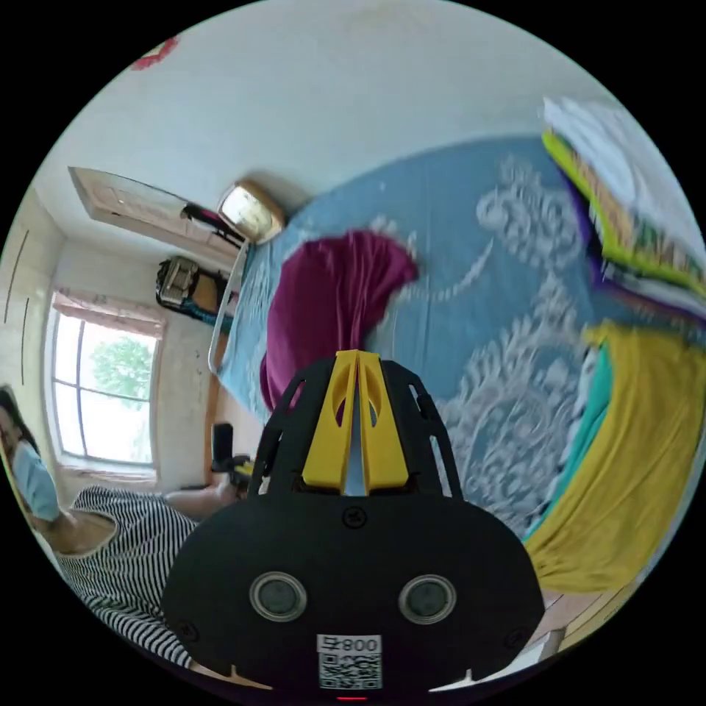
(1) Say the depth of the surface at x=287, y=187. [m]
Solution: 0.994 m
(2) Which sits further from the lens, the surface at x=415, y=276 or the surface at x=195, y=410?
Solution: the surface at x=195, y=410
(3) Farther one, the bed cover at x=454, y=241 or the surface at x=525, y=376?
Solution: the bed cover at x=454, y=241
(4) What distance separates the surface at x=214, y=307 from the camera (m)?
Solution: 3.054 m
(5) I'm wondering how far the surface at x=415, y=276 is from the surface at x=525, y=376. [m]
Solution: 0.385 m
